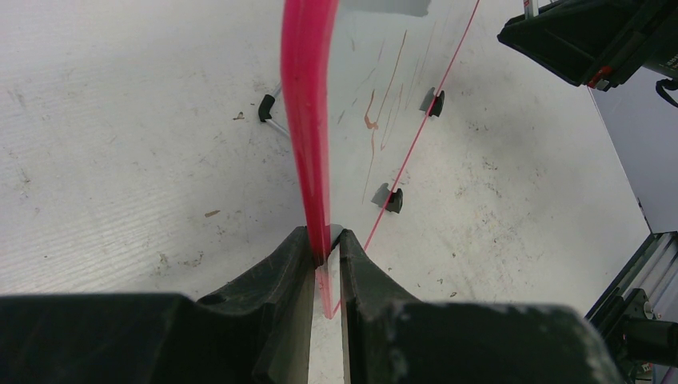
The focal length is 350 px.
**Could you tell me how far apart point x=357, y=227 and point x=405, y=267 really are? Roughly is fine. Tell me briefly.**
Just about 7 centimetres.

**Which is further into the scene, point x=357, y=227 or point x=488, y=49? Tell me briefly.**
Looks like point x=488, y=49.

**how about point x=405, y=267, is it farther than 60 centimetres from the camera**
No

**Report the depth value at point x=471, y=38. Roughly is fine. Tell me briefly.**
About 50 centimetres.

**how far is it point x=488, y=49 to point x=390, y=40
Roughly is fine. Tell me briefly.**
They're about 18 centimetres apart.

